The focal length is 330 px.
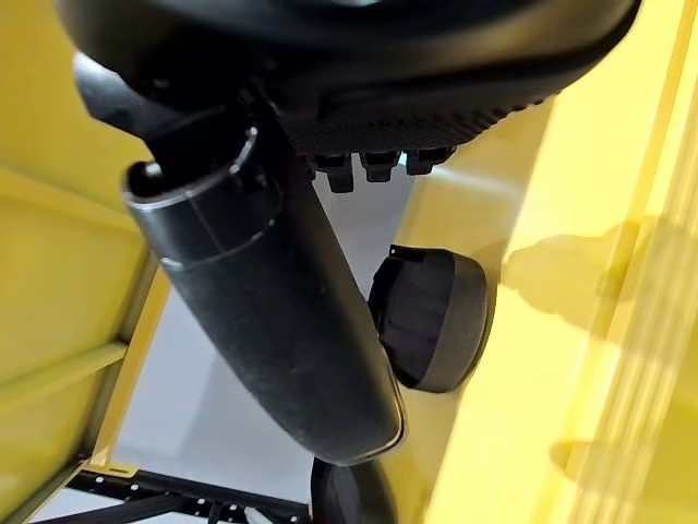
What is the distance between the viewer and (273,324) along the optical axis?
63mm

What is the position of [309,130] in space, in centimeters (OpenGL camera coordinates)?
(-0.8, 3.0, -7.0)

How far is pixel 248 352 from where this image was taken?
0.214 feet

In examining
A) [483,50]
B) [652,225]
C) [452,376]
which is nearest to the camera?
[483,50]

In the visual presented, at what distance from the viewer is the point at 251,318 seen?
0.06 metres

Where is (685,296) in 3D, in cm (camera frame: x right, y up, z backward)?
(16.4, -1.2, -15.7)

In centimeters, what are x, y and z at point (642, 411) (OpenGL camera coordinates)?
(14.0, -6.6, -15.4)

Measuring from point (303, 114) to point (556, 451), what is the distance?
205mm

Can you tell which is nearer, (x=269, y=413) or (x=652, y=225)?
(x=269, y=413)

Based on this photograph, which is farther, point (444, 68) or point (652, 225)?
point (652, 225)

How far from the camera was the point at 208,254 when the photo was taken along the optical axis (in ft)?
0.18

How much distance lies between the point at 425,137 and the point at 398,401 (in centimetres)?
6.9

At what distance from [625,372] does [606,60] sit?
21.2 centimetres

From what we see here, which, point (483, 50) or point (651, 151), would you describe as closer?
point (483, 50)

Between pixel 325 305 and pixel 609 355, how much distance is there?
0.564ft

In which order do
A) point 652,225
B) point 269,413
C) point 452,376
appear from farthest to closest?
point 452,376
point 652,225
point 269,413

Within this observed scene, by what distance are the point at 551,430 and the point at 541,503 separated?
37mm

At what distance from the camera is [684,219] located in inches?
6.34

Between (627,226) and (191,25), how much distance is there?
0.21 meters

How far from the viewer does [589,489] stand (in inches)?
6.12

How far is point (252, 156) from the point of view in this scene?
0.05m

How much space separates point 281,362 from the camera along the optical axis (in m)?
0.07

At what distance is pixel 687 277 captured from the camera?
15.8 cm
